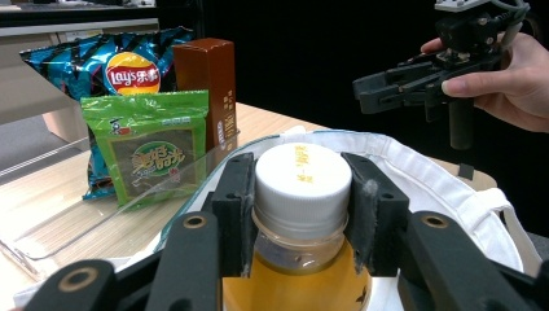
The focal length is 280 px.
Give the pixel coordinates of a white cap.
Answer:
(301,175)

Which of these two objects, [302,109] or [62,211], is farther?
[302,109]

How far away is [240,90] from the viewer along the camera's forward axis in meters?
1.463

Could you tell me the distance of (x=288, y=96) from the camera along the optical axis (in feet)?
4.368

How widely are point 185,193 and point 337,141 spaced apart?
18.5cm

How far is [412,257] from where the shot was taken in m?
0.065

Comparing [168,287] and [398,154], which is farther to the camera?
[398,154]

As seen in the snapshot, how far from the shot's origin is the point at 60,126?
1.644 m

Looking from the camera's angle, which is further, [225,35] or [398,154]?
[225,35]

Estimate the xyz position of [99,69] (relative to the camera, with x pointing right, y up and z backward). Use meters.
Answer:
(-0.181, 0.089, -0.290)

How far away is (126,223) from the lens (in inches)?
13.12

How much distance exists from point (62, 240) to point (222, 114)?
22.8 cm

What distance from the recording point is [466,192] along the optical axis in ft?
0.775

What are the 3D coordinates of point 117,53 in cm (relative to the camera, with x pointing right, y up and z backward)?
(-17.2, 11.1, -30.7)

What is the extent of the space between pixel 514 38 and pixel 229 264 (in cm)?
34.1

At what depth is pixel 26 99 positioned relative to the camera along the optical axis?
122.8 centimetres

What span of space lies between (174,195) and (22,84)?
4.444ft

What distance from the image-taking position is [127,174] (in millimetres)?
309
